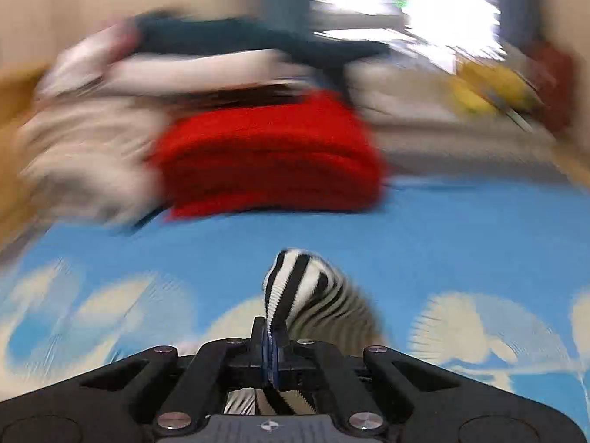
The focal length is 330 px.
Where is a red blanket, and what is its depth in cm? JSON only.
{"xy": [306, 155], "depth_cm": 69.7}
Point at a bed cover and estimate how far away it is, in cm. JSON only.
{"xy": [497, 283], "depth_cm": 48.8}
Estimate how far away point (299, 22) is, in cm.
145.4
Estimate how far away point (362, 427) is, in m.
0.05
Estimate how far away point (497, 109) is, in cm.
99.7
